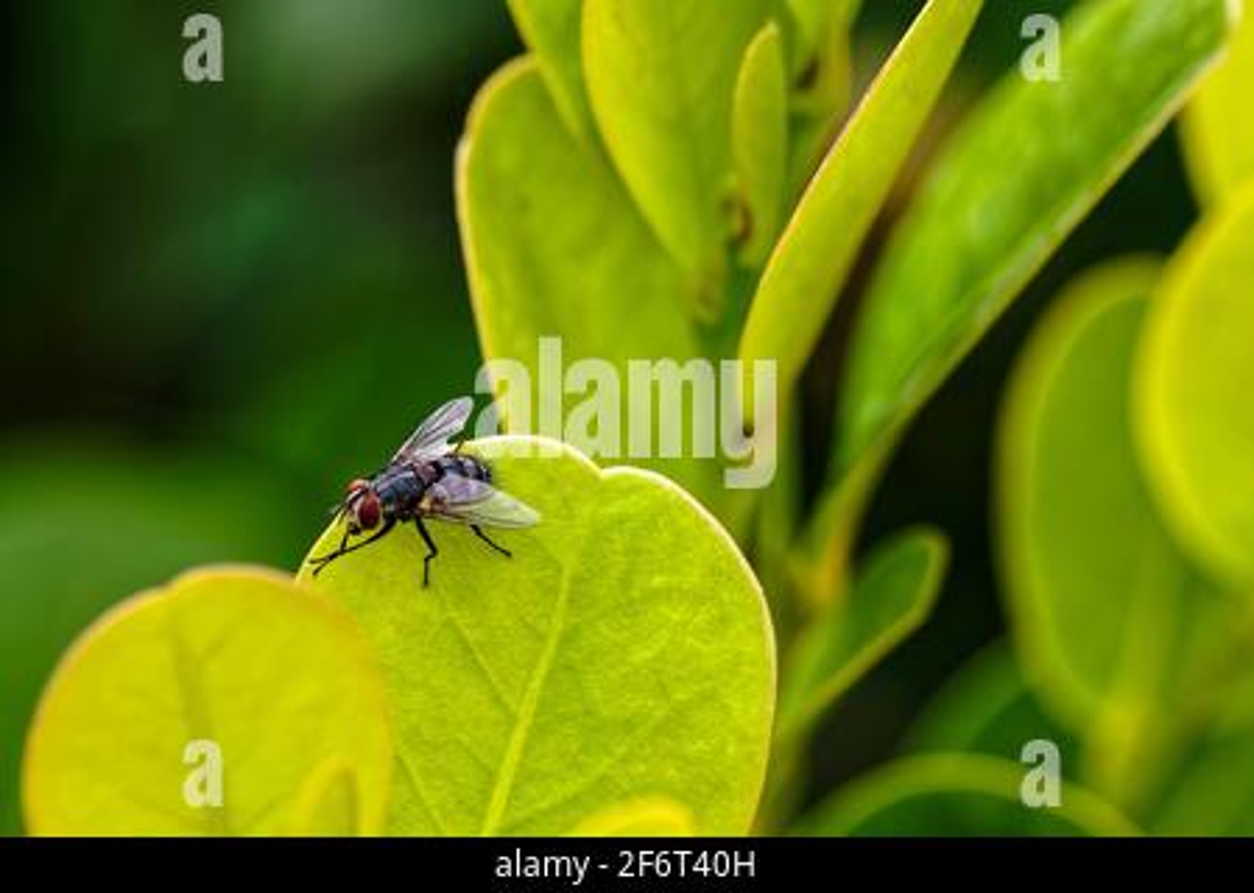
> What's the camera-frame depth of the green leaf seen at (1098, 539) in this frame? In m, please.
0.208
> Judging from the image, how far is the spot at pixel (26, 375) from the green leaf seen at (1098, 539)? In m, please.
0.080
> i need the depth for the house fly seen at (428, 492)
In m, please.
0.159
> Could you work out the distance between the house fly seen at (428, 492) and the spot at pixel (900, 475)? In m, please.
0.092
